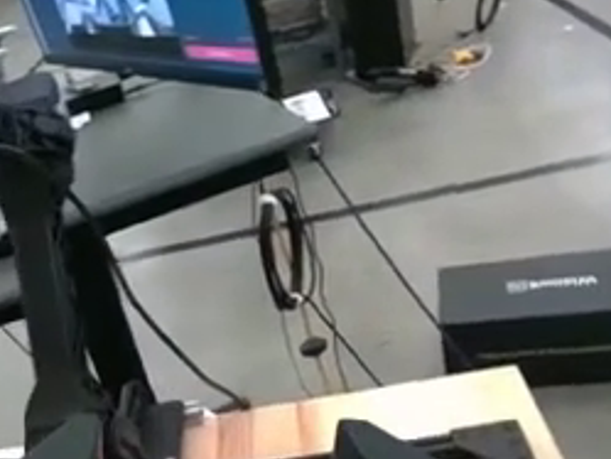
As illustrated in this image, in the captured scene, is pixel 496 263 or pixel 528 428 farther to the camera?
pixel 496 263

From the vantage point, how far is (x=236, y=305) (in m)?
2.640

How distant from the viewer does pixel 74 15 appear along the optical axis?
127.3 centimetres

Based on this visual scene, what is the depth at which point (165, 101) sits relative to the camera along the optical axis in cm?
143.9

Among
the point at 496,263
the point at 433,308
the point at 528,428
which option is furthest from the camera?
the point at 433,308

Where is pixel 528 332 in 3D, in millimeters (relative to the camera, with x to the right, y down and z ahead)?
(511, 248, 1992)

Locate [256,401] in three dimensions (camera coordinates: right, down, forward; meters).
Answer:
(-0.139, 0.476, 2.191)

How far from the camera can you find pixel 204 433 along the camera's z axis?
0.836 m

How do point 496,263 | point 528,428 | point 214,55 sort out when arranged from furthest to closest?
point 496,263
point 214,55
point 528,428

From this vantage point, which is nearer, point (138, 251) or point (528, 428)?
point (528, 428)

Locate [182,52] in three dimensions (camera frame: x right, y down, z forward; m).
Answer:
(-0.166, -0.233, 1.068)

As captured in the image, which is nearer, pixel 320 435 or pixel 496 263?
pixel 320 435

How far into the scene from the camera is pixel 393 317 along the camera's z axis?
2.463 meters

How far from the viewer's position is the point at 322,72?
449.9 cm

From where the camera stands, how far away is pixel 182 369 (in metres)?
2.389

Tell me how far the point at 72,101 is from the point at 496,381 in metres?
0.961

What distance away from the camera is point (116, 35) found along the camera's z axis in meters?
1.190

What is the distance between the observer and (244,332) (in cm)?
249.7

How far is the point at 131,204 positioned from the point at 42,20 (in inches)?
19.45

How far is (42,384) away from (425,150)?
2.930 m

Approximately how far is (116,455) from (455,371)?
1.507 metres

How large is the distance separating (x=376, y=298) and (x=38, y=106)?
2.022 metres

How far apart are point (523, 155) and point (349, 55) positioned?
1319 millimetres
